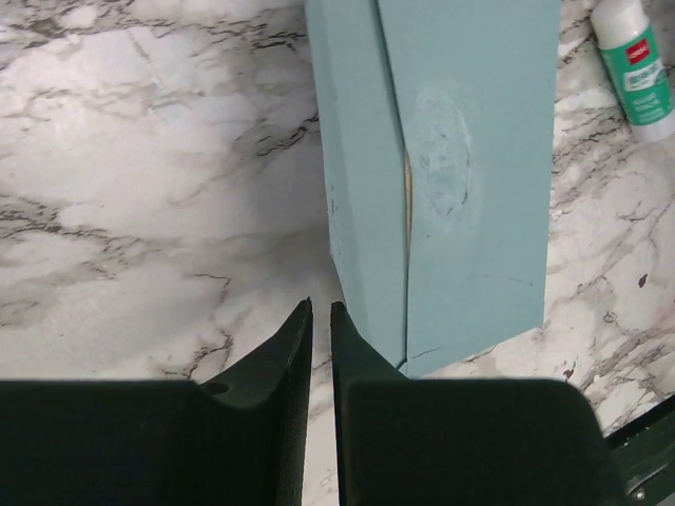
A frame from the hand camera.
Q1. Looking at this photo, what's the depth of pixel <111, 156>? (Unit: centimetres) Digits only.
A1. 13.7

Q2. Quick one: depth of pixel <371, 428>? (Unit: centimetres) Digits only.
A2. 3.1

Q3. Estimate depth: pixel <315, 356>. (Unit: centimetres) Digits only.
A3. 12.6

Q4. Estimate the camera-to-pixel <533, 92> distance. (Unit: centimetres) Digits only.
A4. 18.8

